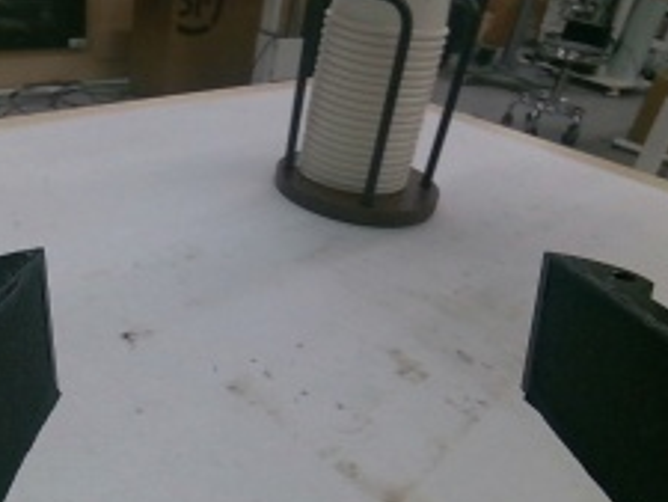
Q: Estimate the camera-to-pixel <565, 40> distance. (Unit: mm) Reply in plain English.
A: I'd estimate 4038 millimeters.
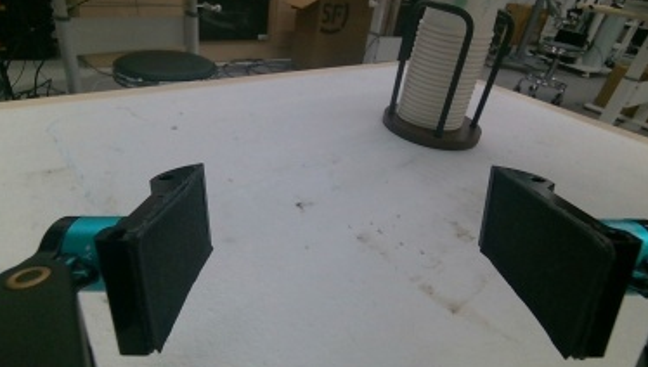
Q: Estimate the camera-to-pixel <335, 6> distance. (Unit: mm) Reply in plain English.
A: I'd estimate 2577 millimeters.
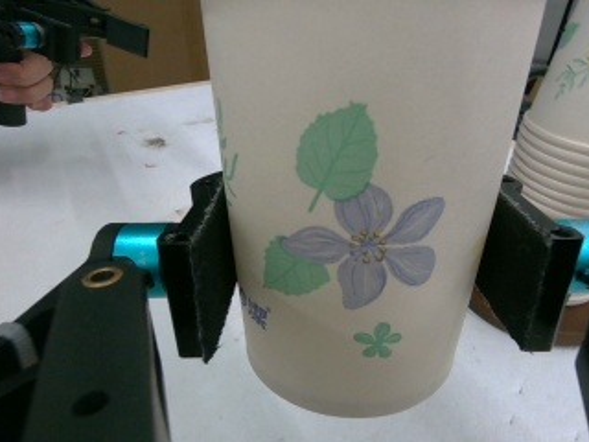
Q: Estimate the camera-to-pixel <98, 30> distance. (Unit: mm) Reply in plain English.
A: I'd estimate 328 millimeters.
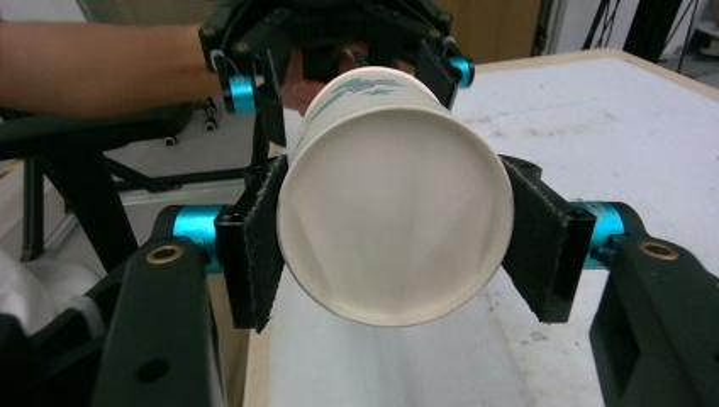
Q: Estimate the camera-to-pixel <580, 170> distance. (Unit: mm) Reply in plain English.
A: I'd estimate 343 millimeters.
